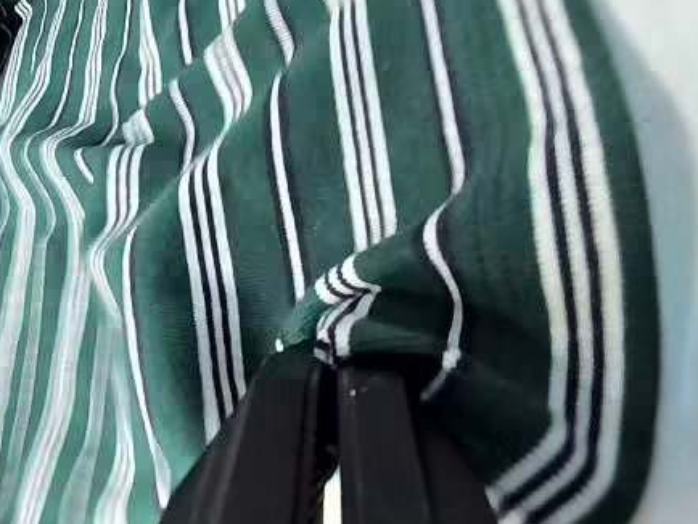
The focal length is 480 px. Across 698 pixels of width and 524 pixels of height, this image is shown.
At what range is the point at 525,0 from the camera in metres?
0.117

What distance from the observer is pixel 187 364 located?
0.371 ft

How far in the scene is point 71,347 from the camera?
0.156m

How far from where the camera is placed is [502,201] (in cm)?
9.4

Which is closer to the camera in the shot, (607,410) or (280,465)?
(280,465)

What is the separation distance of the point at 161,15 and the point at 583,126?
172 mm

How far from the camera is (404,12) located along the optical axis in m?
0.126

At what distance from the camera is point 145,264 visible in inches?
4.96

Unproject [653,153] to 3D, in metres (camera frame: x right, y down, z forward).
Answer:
(0.057, -0.020, 0.096)

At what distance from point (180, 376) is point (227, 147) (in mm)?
60

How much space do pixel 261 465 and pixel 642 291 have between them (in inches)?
2.83

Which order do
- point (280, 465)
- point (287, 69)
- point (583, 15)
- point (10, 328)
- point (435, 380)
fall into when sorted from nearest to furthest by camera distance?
1. point (280, 465)
2. point (435, 380)
3. point (583, 15)
4. point (287, 69)
5. point (10, 328)

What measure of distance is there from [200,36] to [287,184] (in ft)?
0.311

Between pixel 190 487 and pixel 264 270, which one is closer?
pixel 190 487

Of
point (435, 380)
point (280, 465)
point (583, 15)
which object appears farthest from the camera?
point (583, 15)

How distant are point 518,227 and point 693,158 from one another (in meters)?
0.034

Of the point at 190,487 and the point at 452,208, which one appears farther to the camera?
the point at 452,208

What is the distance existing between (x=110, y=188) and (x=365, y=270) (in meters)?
0.121

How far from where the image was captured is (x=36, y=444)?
0.504 feet

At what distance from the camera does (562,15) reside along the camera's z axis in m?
0.113

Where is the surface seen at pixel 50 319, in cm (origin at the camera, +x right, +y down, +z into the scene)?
(-10.4, 2.0, 16.9)

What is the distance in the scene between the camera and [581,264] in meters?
0.090

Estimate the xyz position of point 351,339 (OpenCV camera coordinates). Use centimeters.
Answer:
(0.0, 1.4, 8.4)
